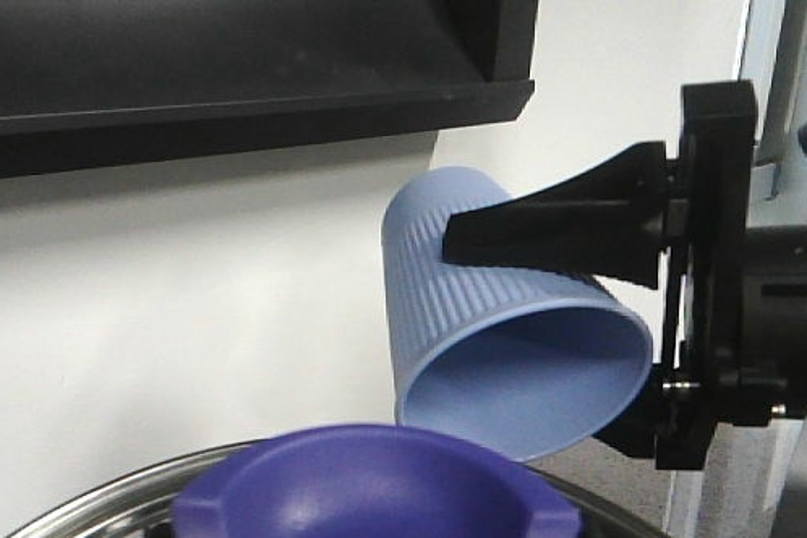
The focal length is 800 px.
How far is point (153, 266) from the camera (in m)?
0.42
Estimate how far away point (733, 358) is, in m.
0.26
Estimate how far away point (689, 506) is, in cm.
61.8
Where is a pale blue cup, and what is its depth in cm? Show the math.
Location: (514, 360)
Edges: (383, 242), (588, 435)
Size in pixels = √((588 - 383)² + (435 - 242)²) = 282 px
True size ≈ 11.0 cm
Distance from the camera = focal length · true size / size in pixels = 800 · 11.0 / 282 = 31.2 cm
